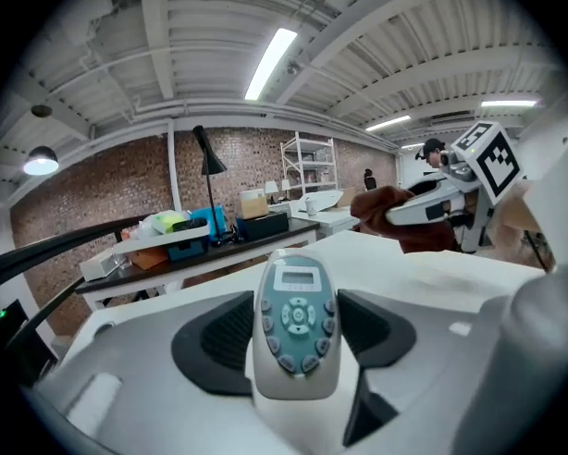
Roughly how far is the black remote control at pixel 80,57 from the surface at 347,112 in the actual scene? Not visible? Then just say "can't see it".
can't see it
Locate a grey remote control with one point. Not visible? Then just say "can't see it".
296,324
